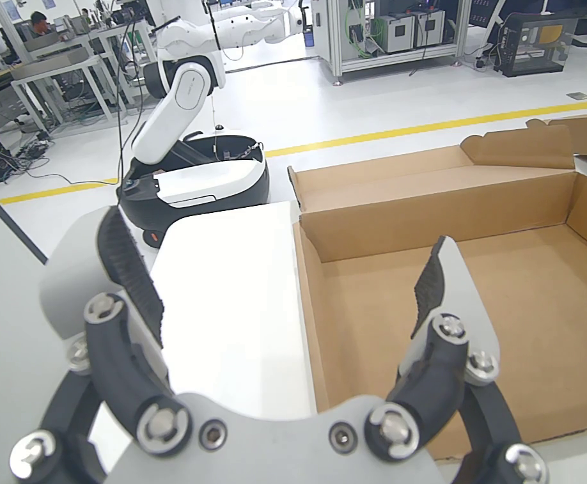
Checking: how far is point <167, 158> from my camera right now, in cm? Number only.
137.1
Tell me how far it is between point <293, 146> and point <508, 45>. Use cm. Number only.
198.3
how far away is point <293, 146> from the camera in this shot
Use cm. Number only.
205.7
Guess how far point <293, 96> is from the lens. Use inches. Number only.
106.0
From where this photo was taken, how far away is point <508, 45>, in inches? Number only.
91.9
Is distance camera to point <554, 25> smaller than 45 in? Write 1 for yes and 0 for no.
0
